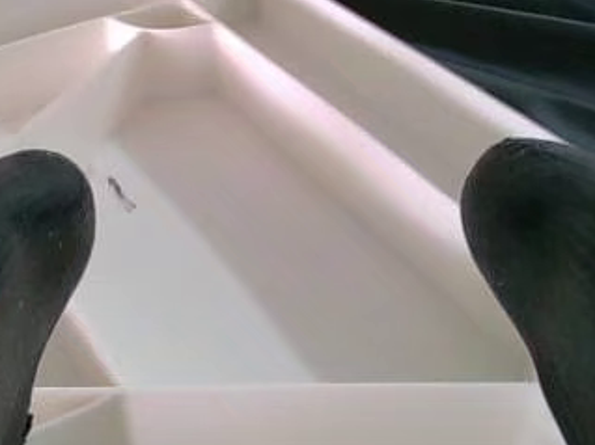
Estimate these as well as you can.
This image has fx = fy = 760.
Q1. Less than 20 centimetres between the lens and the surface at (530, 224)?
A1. Yes.

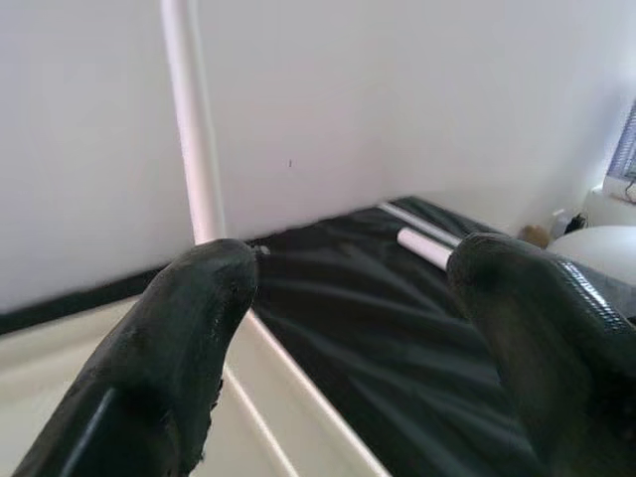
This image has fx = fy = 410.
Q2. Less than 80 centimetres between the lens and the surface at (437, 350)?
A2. Yes.

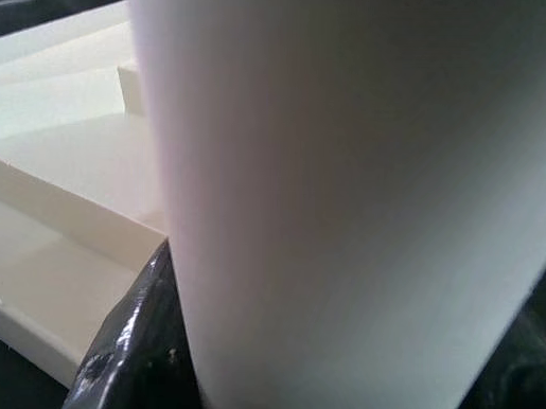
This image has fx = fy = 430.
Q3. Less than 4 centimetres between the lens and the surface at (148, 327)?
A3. No.

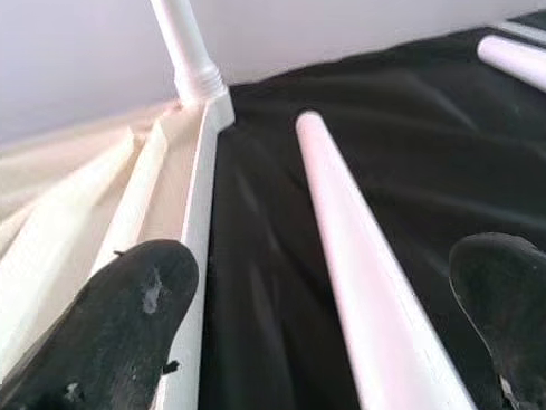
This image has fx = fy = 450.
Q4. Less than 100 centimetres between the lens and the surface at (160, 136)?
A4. Yes.

